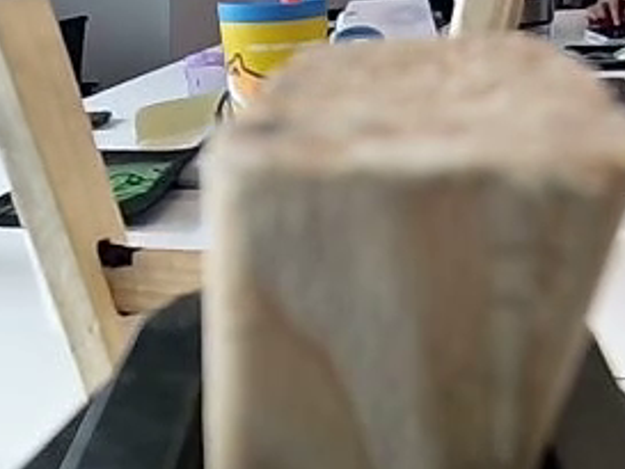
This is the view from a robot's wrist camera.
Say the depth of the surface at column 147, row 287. 0.253 m.
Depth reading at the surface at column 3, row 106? 0.229 m.
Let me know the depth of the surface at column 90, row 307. 0.250 m.
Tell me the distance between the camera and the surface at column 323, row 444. 0.058 m.
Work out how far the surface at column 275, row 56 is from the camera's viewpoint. 0.514 m.
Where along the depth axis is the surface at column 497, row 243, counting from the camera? 0.053 m.
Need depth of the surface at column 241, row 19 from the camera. 0.513 m.
